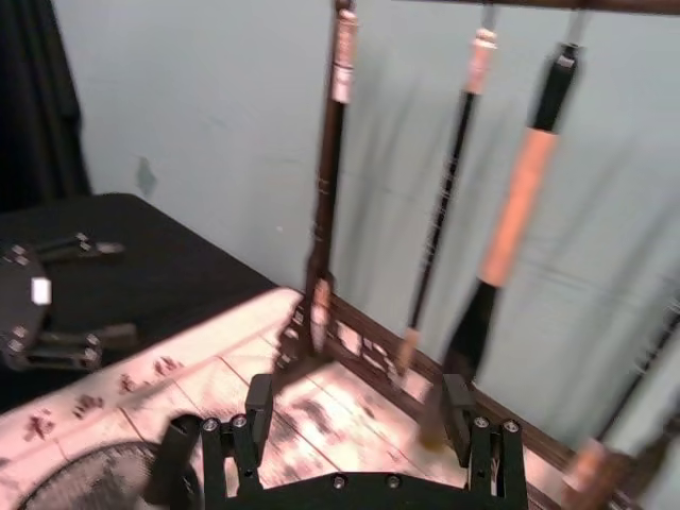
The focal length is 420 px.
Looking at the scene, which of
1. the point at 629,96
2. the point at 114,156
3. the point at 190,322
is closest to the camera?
the point at 629,96

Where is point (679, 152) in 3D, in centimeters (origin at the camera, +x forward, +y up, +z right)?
(25.1, 6.2, 20.7)

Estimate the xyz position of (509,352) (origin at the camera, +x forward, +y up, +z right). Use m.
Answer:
(0.365, -0.085, 0.150)

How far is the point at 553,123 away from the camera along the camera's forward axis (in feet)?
0.597

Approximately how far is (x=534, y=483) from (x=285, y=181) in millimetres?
371

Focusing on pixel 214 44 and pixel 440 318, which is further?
pixel 214 44

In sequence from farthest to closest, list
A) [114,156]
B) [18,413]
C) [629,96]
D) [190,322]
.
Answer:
[114,156] > [190,322] > [18,413] > [629,96]

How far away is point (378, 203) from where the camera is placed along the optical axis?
40.8cm

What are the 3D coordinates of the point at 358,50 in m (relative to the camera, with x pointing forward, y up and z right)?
(0.372, 0.183, 0.018)

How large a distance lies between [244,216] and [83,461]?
1.218ft

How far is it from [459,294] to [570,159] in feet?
0.477

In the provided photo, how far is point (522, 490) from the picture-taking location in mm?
114

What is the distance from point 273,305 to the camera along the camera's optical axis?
495 millimetres

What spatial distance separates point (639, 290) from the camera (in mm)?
287

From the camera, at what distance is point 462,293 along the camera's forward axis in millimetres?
376

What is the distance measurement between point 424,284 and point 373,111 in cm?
19.4

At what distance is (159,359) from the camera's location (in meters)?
0.407

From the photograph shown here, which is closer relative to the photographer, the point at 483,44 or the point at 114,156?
the point at 483,44

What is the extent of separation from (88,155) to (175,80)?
40.0 centimetres

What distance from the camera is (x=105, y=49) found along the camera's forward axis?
674 millimetres

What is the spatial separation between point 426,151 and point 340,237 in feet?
0.456

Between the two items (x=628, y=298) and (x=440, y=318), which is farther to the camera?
(x=440, y=318)

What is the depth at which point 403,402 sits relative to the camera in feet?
1.040
